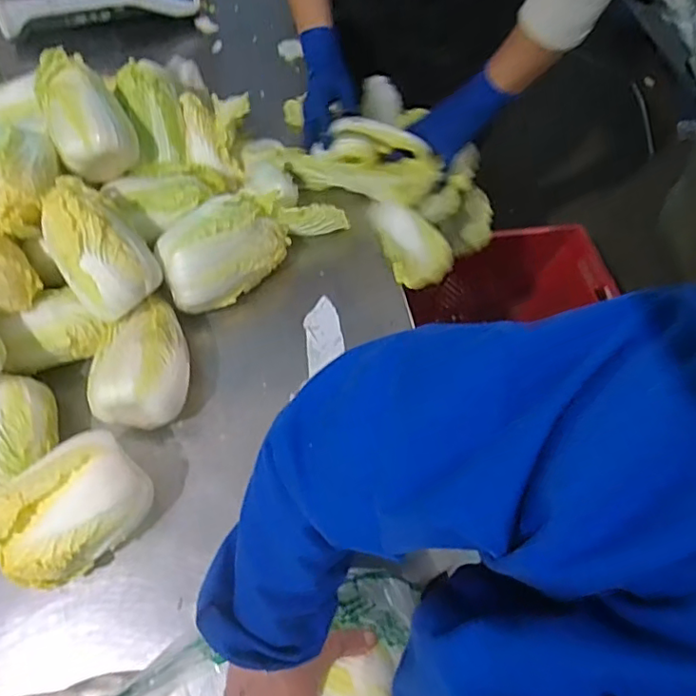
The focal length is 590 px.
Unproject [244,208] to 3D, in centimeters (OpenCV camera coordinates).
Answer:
(-12.8, -17.2, 72.8)

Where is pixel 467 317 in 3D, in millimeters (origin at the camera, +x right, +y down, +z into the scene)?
(316, -82, 1562)

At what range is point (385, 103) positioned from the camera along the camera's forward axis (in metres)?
0.89

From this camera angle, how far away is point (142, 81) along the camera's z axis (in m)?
0.78

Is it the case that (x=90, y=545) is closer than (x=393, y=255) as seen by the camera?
Yes

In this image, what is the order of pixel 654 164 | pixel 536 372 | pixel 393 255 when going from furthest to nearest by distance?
pixel 654 164, pixel 393 255, pixel 536 372

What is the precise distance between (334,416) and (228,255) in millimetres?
467

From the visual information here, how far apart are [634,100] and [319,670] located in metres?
2.05

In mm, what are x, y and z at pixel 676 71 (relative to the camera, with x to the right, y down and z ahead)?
(1006, -846, 1805)

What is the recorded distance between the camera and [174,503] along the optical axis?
0.69 m

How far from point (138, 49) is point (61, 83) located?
35.3 centimetres

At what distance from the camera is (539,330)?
0.692 feet

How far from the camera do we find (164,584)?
664 mm

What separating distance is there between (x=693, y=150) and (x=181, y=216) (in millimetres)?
1356

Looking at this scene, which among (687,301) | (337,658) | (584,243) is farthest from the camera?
(584,243)

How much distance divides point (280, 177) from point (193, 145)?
12.4 centimetres

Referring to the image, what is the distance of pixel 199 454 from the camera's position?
71.0 centimetres

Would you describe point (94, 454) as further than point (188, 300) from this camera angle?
No

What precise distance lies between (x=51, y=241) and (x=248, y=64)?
0.49 metres

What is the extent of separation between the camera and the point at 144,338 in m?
0.66

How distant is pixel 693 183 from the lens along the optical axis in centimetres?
150.5

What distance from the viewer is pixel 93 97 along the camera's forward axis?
710 mm
